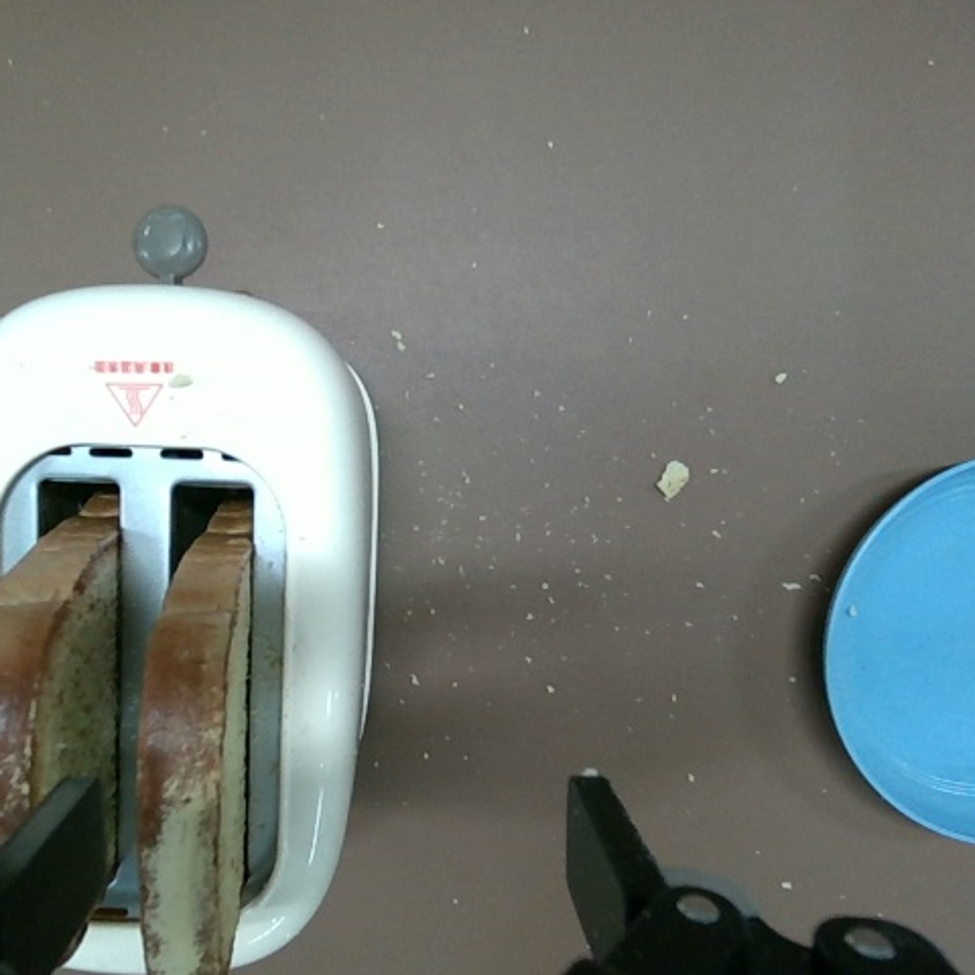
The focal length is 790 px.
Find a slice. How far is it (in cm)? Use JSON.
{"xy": [191, 746], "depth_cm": 17.1}
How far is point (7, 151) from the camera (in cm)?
38.8
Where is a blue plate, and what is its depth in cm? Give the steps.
Pixel: (929, 628)
Opposite edges: (927, 482), (927, 825)
Span in the image = 825 - 482 = 343 px
True span ≈ 17.3 cm
Depth = focal length · true span / span in the image = 790 · 17.3 / 343 = 39.8 cm
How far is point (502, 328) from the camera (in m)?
0.40
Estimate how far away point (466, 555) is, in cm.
40.3
